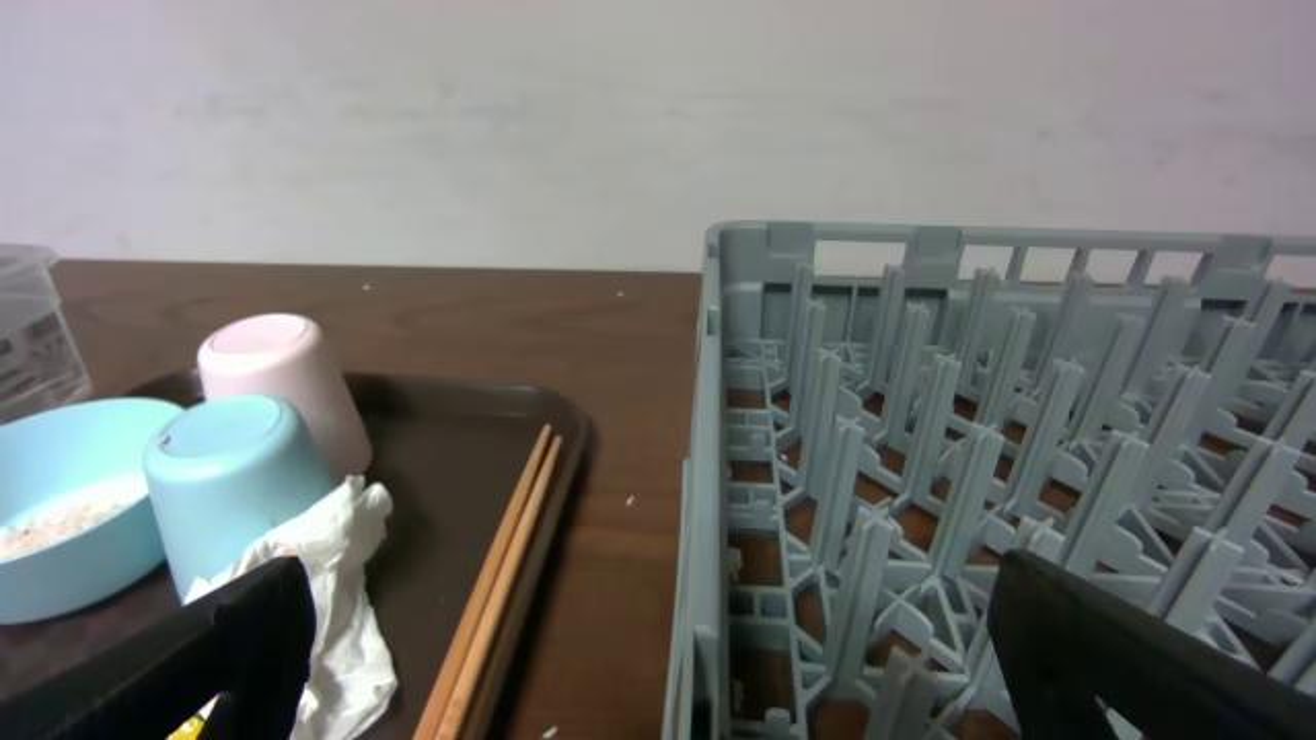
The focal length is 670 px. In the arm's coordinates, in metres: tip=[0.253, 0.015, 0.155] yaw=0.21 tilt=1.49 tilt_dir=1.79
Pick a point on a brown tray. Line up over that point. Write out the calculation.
Brown tray: at (455, 430)
Going straight down, the gripper lands: below the picture
Error right in the picture ≈ -0.125 m
Error up in the picture ≈ 0.266 m
Picture right, in the arm's axes = (cos(yaw), sin(yaw)) = (cos(0.21), sin(0.21)) = (0.978, 0.208)
Picture up, in the arm's axes = (-sin(yaw), cos(yaw)) = (-0.208, 0.978)
Move = error right × picture right + error up × picture up = -0.125 × (0.978, 0.208) + 0.266 × (-0.208, 0.978) = (-0.178, 0.234) m
Target = tip + move = (0.253, 0.015) + (-0.178, 0.234) = (0.075, 0.249) m
Distance to move = √((-0.178)² + 0.234²) = 0.294 m
Lined up before moving (within 0.02 m)? 0.294 ≥ 0.02, so no
